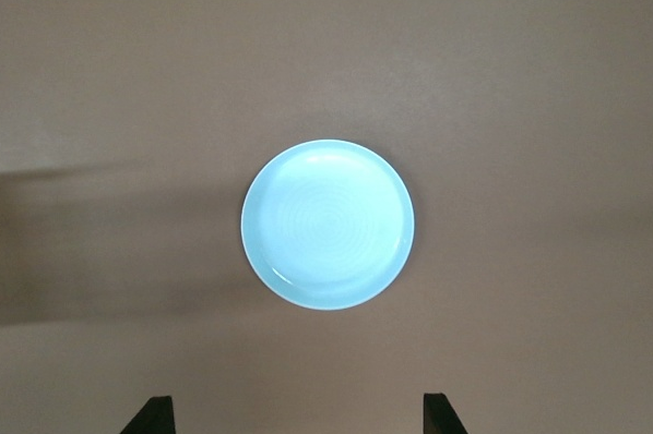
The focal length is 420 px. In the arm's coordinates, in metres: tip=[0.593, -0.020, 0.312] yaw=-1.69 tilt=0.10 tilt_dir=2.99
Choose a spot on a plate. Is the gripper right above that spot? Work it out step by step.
Plate: pixel (328, 225)
Going straight down, the gripper lands at: (315, 241)
Error right in the image ≈ 0.014 m
Error up in the image ≈ 0.018 m
Image right, in the arm's axes = (cos(yaw), sin(yaw)) = (cos(-1.69), sin(-1.69)) = (-0.119, -0.993)
Image up, in the arm's axes = (-sin(yaw), cos(yaw)) = (0.993, -0.119)
Move = error right × image right + error up × image up = 0.014 × (-0.119, -0.993) + 0.018 × (0.993, -0.119) = (0.016, -0.016) m
New position = tip + move = (0.593, -0.020) + (0.016, -0.016) = (0.609, -0.036) m
Length of the move = √(0.016² + (-0.016)²) = 0.023 m
Lined up (within 0.02 m)? 0.023 ≥ 0.02, so no
